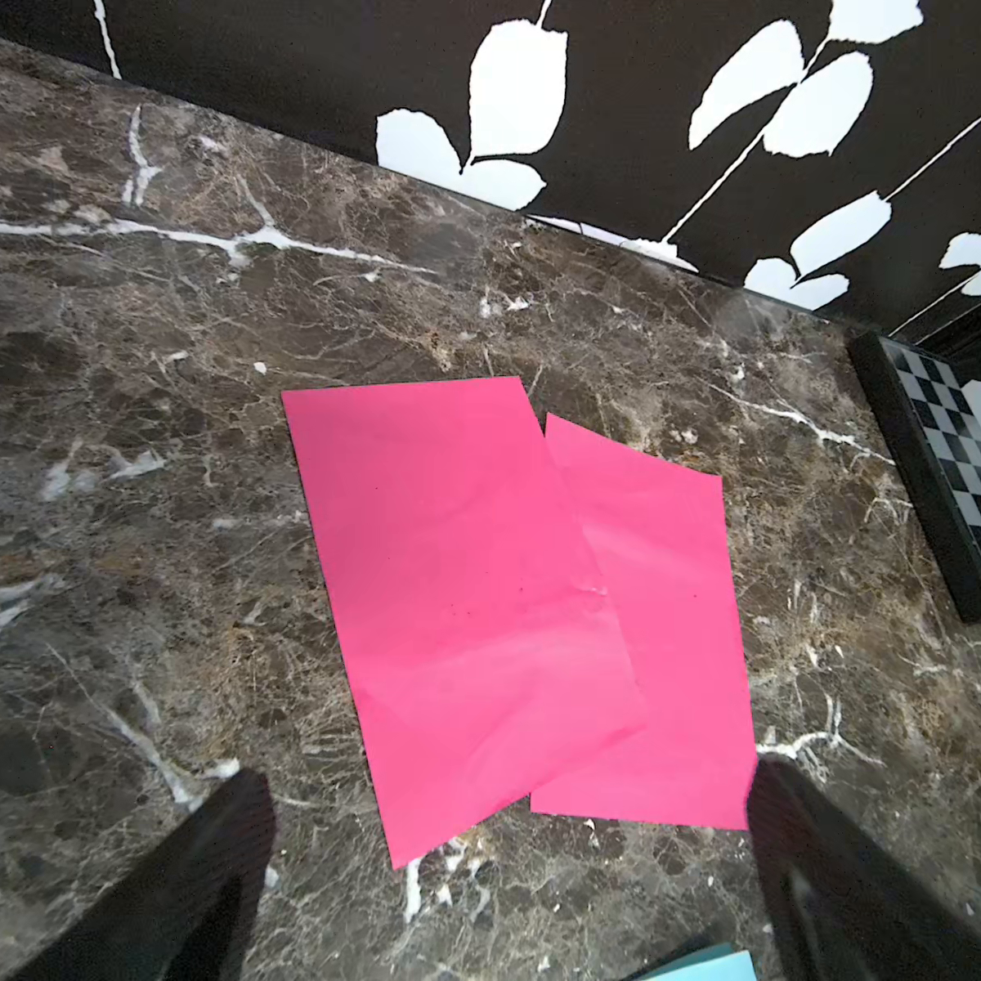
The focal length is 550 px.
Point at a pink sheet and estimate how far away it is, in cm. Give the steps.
Location: (674, 774)
Opposite edges: (641, 820), (656, 459)
Size in the image = √((656 - 641)² + (820 - 459)²) = 361 px
Physical size ≈ 20.9 cm
Depth = focal length · physical size / size in the image = 550 · 20.9 / 361 = 31.8 cm
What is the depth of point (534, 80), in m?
0.380
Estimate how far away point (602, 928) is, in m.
0.246
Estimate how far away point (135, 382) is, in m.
0.253
